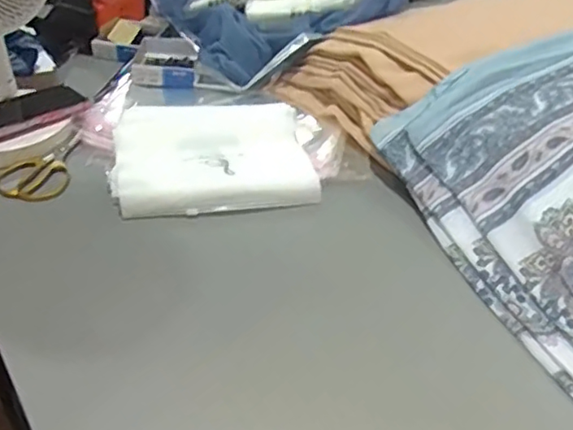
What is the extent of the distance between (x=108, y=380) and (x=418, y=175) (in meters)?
0.400

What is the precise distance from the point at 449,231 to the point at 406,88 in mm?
228

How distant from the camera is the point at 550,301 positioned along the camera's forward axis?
554 millimetres

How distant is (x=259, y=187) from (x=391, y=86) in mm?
226

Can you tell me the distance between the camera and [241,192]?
0.675 m

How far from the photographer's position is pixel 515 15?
1015mm

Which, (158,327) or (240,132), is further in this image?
(240,132)

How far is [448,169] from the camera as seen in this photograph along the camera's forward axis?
2.157 feet

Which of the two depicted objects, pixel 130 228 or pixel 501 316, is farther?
pixel 130 228

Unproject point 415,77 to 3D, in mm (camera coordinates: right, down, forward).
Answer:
(168, -179, 784)

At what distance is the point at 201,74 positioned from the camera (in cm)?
89.0

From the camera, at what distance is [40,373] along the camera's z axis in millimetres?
562

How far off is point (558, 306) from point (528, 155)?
165mm

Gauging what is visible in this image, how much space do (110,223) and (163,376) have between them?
0.182 metres

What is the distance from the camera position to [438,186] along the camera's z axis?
657 millimetres

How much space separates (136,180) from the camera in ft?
2.162

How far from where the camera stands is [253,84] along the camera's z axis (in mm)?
858

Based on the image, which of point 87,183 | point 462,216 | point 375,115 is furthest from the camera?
point 375,115

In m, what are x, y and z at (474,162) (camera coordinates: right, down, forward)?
(0.202, -0.057, 0.652)

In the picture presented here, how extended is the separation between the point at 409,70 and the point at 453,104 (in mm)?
131

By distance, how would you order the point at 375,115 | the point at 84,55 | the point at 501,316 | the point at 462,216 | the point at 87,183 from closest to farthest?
the point at 501,316 → the point at 462,216 → the point at 87,183 → the point at 375,115 → the point at 84,55

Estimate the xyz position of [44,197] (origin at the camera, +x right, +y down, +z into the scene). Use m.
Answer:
(-0.290, -0.021, 0.691)

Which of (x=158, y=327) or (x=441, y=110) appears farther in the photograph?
(x=441, y=110)
